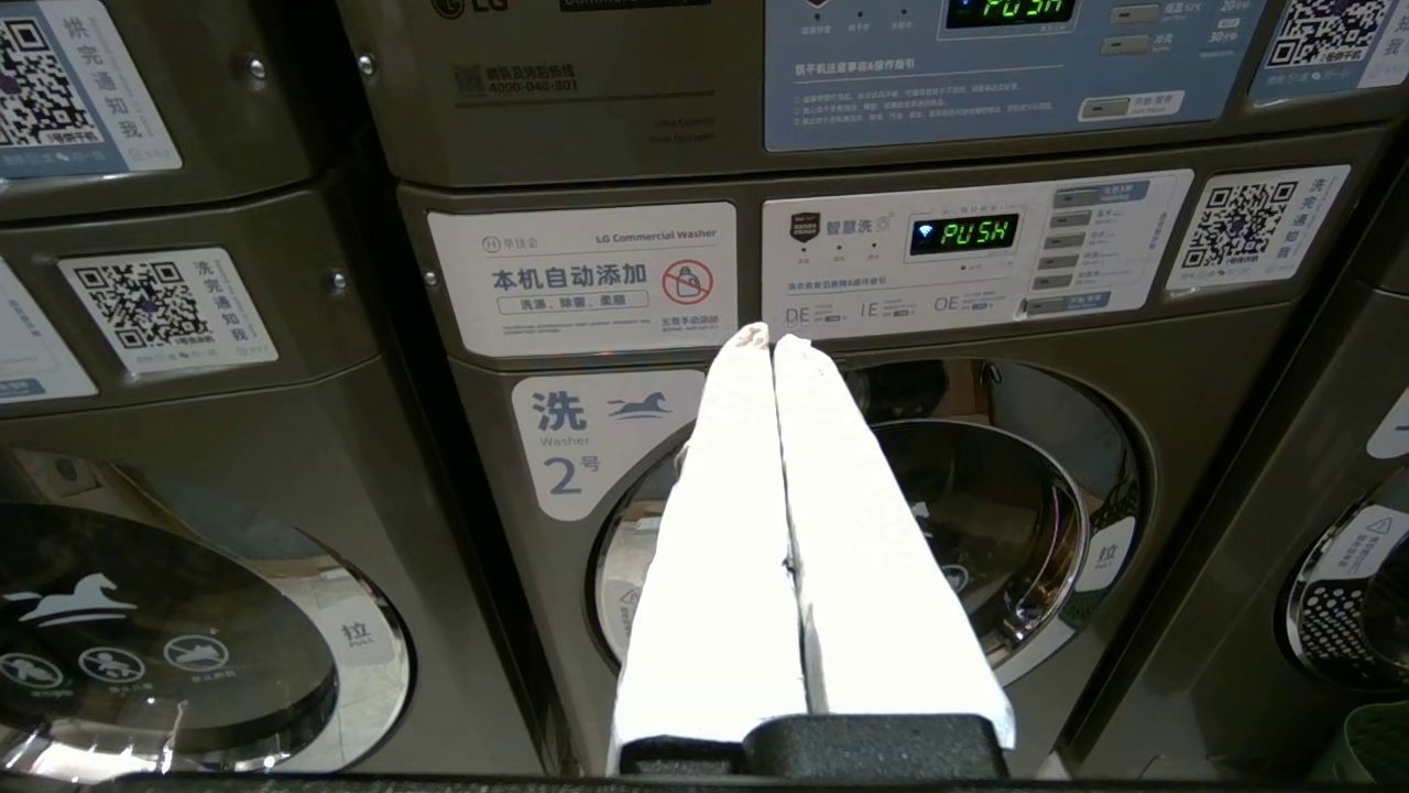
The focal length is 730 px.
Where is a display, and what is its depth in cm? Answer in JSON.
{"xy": [981, 232], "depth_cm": 45.9}
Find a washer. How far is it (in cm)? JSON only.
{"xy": [1019, 293], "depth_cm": 48.9}
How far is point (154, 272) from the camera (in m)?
0.438
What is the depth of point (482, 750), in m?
0.848
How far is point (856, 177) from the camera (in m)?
0.428
